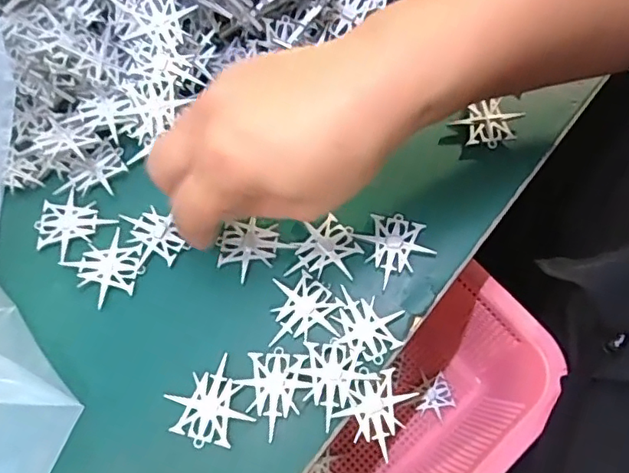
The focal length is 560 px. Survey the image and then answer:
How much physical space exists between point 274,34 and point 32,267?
181 millimetres

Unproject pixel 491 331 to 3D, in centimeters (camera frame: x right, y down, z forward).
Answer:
(12.0, 6.4, 37.3)

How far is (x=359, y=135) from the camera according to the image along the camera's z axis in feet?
0.71

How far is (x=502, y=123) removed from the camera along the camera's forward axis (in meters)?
0.31

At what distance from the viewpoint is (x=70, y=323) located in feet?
0.89

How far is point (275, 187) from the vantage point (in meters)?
0.22

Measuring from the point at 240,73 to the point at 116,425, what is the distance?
164mm

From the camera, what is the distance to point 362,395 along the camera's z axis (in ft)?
0.83

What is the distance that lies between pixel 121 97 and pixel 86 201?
59 millimetres

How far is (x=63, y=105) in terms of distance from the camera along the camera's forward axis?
0.31 m

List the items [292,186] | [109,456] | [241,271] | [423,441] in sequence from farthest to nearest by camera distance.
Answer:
[423,441] → [241,271] → [109,456] → [292,186]

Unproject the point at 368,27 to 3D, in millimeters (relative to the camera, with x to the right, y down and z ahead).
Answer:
(22, -83, 225)

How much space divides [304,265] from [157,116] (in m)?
0.11

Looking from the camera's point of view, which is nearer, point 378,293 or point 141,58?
point 378,293

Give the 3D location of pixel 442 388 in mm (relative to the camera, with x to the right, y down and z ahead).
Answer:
(94, 112, 406)

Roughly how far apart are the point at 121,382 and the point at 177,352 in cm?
2.8

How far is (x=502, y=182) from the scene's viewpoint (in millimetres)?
304

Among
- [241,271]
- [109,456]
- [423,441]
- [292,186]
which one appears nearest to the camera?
[292,186]

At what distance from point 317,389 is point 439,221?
108 millimetres

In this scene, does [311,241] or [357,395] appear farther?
[311,241]

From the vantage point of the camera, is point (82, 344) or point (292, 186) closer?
point (292, 186)

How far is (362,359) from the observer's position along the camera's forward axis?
0.26 m

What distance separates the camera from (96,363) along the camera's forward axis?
0.858 feet
